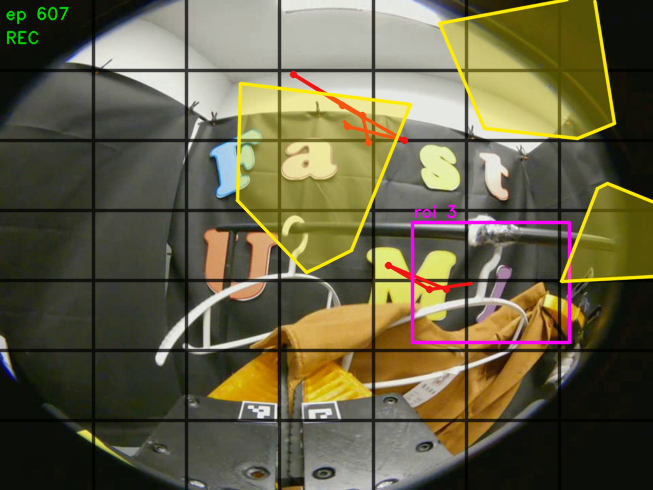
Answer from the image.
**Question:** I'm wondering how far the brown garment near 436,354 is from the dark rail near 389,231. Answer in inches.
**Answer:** 5.9 inches.

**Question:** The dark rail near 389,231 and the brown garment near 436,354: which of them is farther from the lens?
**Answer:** The dark rail.

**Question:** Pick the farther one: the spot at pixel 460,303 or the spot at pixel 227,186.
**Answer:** The spot at pixel 227,186.

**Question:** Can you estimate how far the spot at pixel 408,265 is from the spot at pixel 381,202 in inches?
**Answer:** 10.4 inches.

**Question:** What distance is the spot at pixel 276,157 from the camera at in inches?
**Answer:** 31.3 inches.

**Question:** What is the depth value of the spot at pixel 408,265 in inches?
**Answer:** 27.7 inches.

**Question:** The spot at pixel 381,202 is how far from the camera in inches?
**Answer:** 29.5 inches.

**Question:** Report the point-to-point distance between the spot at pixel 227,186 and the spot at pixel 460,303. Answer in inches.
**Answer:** 34.2 inches.

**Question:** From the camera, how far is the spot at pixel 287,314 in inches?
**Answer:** 27.8 inches.

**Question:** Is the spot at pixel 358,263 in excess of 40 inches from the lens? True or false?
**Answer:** False.

